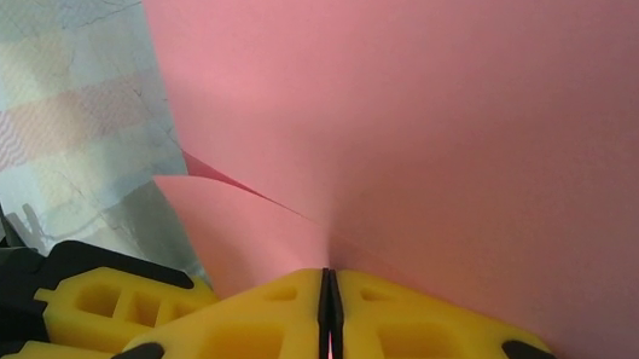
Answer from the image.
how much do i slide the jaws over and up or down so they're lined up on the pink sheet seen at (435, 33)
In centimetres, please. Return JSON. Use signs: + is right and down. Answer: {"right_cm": 1.3, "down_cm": -5.5}
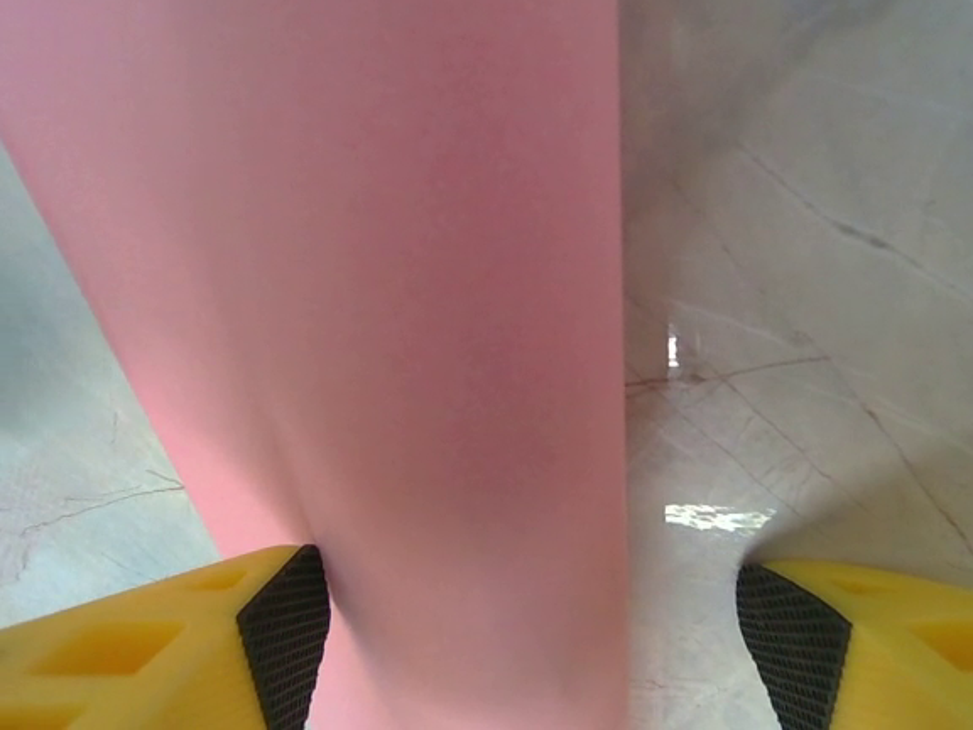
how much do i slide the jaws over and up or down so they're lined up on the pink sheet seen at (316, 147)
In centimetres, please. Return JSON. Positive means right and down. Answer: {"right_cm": -2.6, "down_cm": -5.8}
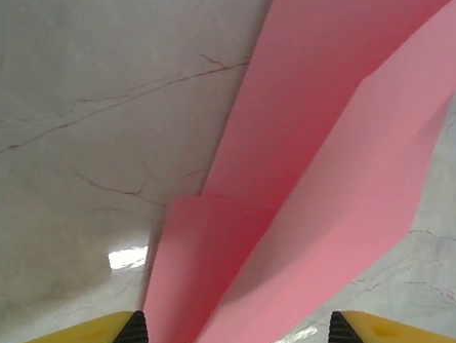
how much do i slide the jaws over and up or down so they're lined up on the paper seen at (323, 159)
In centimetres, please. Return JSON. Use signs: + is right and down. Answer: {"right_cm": 2.8, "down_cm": -2.2}
